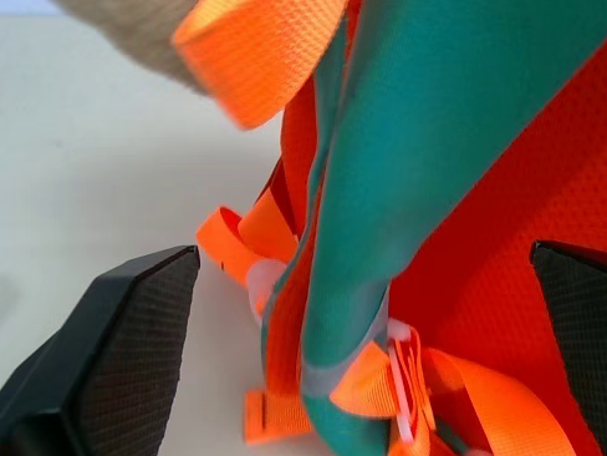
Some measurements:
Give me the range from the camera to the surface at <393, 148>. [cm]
~8.8 centimeters.

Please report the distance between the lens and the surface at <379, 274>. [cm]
~10.9 centimeters.

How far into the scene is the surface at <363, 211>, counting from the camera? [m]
~0.101 meters.

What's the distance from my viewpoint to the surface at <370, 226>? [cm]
~10.3 centimeters.

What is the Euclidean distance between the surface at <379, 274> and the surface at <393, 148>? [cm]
~3.3 centimeters.

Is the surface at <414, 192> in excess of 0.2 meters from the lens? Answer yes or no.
No.

